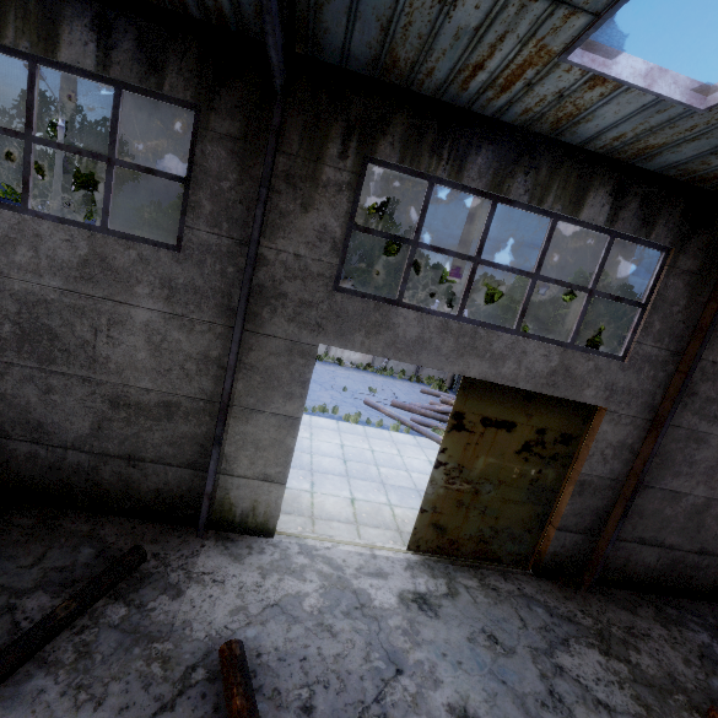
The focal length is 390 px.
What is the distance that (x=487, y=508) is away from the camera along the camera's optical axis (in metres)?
8.07

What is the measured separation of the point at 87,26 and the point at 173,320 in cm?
401

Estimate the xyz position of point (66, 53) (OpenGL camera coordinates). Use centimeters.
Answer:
(-394, 411, -524)

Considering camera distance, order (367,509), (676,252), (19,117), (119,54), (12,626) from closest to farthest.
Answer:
(12,626) < (119,54) < (676,252) < (367,509) < (19,117)

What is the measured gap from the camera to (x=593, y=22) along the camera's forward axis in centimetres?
413

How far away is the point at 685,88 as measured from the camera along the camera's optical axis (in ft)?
16.0

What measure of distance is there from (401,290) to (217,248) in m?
3.02

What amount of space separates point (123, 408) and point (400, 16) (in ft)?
22.1

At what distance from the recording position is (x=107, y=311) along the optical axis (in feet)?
19.9

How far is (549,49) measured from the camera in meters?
4.60

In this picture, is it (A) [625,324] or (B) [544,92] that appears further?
(A) [625,324]

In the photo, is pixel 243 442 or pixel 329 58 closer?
pixel 329 58

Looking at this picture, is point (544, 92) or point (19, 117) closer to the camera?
point (544, 92)

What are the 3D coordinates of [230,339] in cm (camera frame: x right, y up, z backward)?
(-213, 32, -640)

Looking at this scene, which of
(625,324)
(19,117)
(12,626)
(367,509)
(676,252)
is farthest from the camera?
(625,324)

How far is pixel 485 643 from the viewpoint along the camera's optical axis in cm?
634

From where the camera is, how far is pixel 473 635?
6.45 metres

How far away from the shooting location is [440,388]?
75.3 feet

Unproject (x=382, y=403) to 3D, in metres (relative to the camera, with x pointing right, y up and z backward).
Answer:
(1.04, -2.04, -17.99)

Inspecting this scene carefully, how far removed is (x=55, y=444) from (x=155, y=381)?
2.05 m

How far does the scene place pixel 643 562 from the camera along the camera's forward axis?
340 inches

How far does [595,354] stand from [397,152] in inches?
198

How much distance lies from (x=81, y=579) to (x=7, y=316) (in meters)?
4.13
